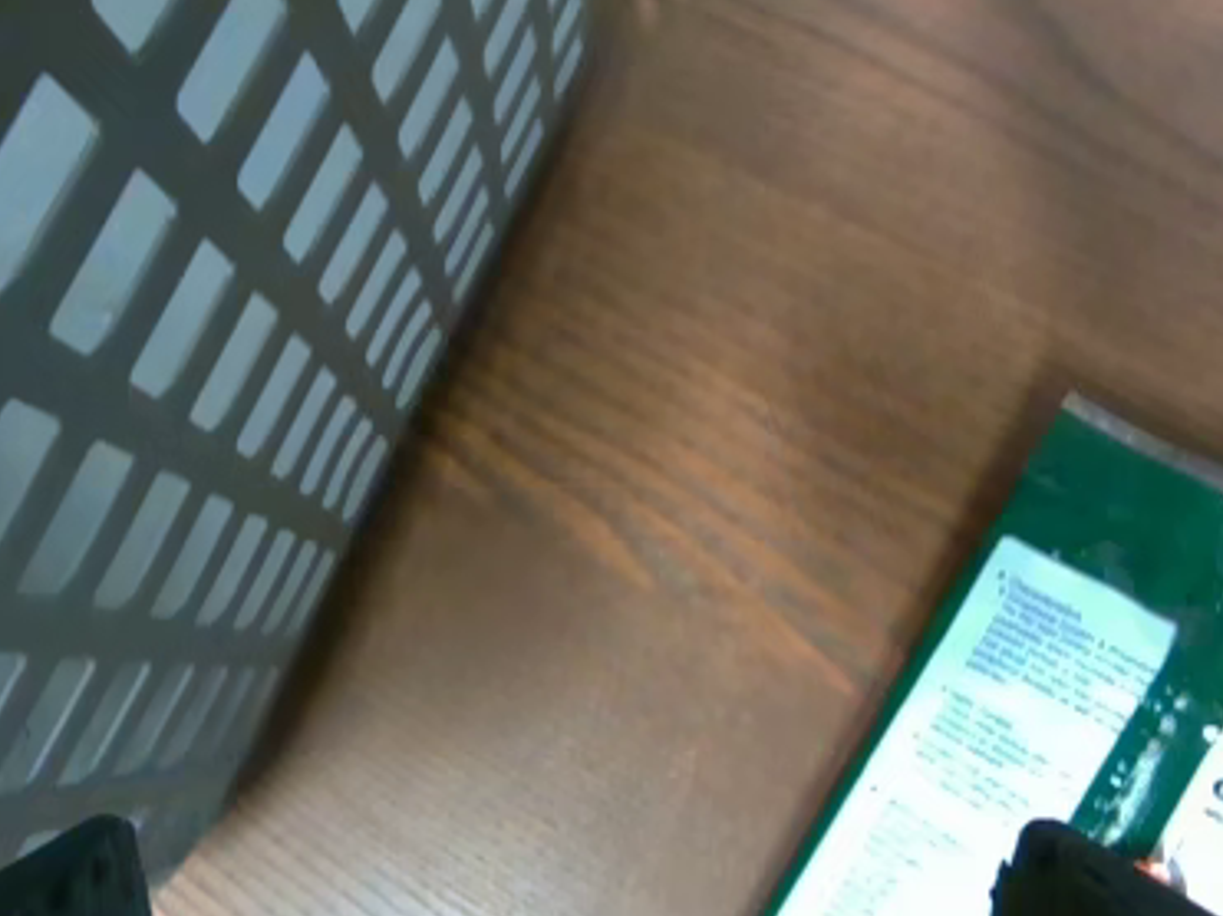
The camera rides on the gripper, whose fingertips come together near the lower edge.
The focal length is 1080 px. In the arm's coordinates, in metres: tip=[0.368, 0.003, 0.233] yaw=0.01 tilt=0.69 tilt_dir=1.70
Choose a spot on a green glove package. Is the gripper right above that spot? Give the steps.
Green glove package: pixel (1201, 683)
Going straight down, the gripper lands at: (633, 792)
Gap right in the image ≈ 0.151 m
Gap up in the image ≈ 0.031 m
Image right, in the arm's axes = (cos(yaw), sin(yaw)) = (cos(0.01), sin(0.01)) = (1.000, 0.010)
Image up, in the arm's axes = (-sin(yaw), cos(yaw)) = (-0.010, 1.000)
Move = gap right × image right + gap up × image up = 0.151 × (1.000, 0.010) + 0.031 × (-0.010, 1.000) = (0.151, 0.033) m
Goal = tip + move = (0.368, 0.003) + (0.151, 0.033) = (0.519, 0.036) m
Distance to move = √(0.151² + 0.033²) = 0.155 m
Lined up (within 0.02 m)? 0.155 ≥ 0.02, so no
